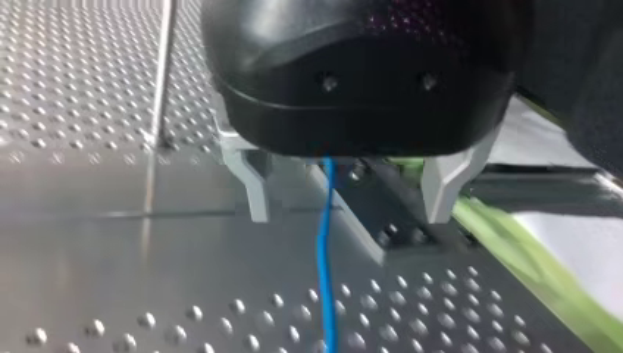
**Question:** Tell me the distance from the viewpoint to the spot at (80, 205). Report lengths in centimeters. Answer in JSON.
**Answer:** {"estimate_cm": 23.6}

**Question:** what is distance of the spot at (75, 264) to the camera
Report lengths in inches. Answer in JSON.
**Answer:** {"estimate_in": 8.0}

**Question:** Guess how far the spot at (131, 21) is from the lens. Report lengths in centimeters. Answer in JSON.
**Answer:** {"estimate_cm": 49.0}

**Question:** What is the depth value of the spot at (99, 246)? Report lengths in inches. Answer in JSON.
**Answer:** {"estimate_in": 8.5}

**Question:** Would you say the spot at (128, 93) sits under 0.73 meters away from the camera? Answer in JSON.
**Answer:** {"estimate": true}

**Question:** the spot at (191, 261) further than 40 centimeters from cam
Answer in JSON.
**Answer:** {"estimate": false}

